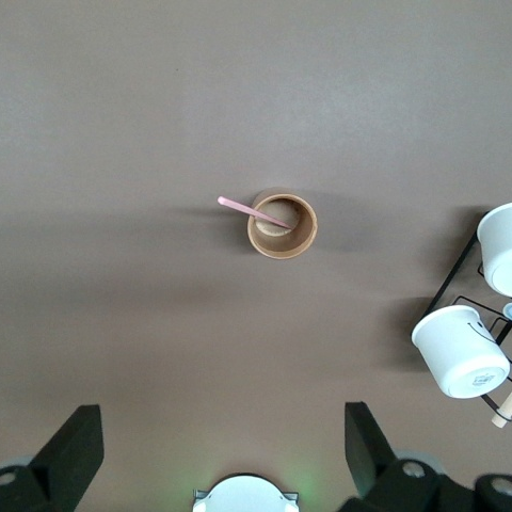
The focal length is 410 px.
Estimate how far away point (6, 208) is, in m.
0.618
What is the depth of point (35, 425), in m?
0.713
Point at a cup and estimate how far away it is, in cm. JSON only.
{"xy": [468, 365], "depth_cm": 48.7}
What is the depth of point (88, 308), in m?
0.656
